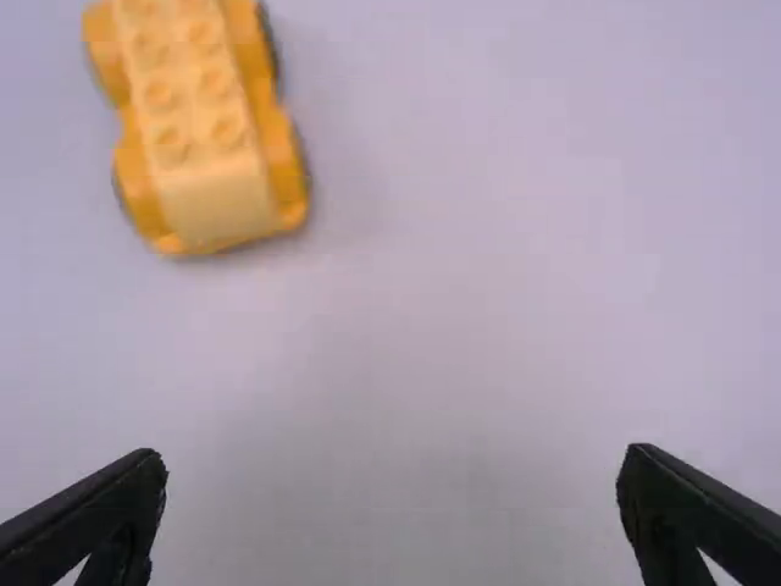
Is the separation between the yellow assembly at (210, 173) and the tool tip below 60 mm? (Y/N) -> N.
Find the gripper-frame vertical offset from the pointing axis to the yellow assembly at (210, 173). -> Up: 44 mm.
